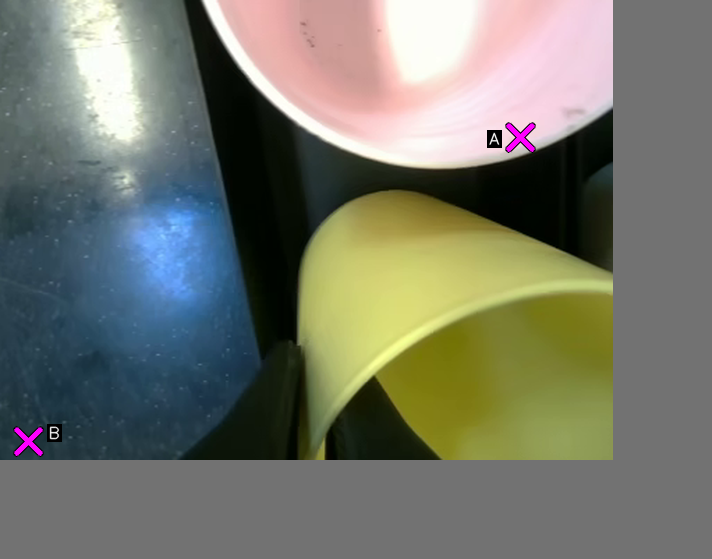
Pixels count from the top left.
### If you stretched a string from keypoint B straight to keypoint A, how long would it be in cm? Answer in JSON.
{"result_cm": 21.2}

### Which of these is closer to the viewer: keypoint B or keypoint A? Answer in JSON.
{"result": "keypoint A"}

